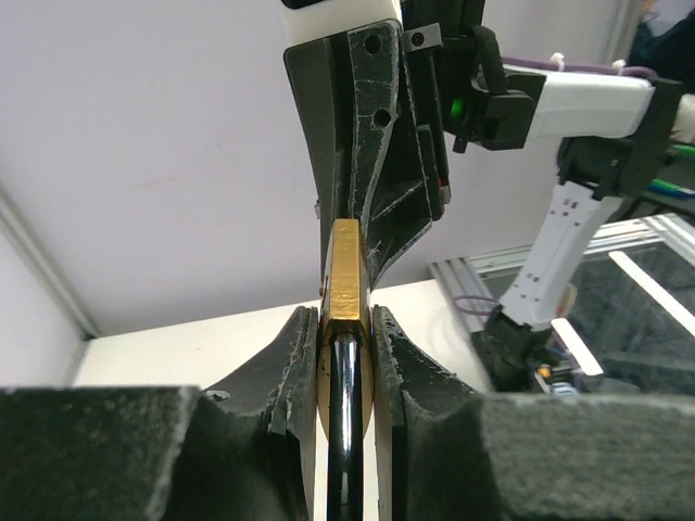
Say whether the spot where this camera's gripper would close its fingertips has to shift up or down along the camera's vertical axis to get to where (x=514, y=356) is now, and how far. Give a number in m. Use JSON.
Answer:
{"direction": "down", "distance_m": 0.110}

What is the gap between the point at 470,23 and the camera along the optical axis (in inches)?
10.72

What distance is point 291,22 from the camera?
8.04 inches

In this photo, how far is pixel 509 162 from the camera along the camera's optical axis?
2.624 ft

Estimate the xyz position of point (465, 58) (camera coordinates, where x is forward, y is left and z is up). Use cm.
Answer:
(28.3, -7.9, 13.9)

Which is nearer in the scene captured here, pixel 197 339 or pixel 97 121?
pixel 97 121

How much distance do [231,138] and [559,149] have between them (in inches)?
19.04

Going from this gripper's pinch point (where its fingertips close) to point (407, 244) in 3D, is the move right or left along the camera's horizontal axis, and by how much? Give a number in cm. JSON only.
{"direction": "right", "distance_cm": 3.0}

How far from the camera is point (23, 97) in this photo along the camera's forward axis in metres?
0.611

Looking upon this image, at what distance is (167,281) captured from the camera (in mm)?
844

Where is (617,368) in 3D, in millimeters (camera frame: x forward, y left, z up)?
(681, -435, -168)

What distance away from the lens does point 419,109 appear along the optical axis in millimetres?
219

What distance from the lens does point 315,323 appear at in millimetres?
121

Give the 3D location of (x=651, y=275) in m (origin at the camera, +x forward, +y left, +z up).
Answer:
(0.834, -0.600, -0.020)

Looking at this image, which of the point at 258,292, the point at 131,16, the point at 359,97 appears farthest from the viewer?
the point at 258,292

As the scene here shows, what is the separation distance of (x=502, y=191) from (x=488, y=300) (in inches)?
8.55

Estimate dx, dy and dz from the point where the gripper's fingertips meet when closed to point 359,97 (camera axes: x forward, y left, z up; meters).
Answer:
(0.042, -0.005, 0.094)

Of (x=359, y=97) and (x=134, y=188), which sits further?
(x=134, y=188)

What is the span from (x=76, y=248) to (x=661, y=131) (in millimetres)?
887

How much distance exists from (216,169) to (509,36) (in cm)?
51.6

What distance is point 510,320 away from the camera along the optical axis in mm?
588

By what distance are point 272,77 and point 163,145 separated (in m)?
0.208

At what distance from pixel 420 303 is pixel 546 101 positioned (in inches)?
21.07

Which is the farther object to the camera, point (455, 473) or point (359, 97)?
point (359, 97)

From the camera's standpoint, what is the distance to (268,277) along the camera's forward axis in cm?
87.4

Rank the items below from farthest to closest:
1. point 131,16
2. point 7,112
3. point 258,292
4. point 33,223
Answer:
1. point 258,292
2. point 33,223
3. point 7,112
4. point 131,16

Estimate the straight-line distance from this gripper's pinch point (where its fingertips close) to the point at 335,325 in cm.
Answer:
3.7
